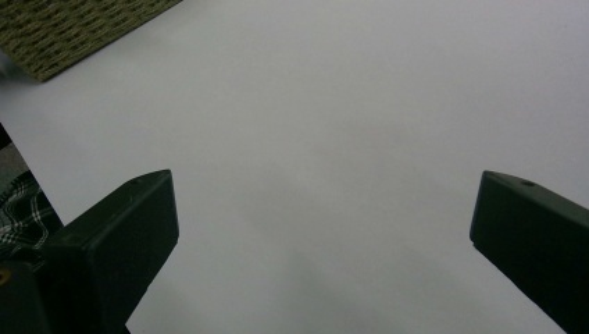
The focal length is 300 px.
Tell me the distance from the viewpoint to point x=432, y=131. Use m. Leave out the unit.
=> 0.235
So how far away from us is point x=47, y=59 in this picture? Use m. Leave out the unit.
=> 0.338
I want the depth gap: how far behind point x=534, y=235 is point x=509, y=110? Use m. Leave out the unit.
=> 0.164
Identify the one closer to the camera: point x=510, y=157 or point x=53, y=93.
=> point x=510, y=157
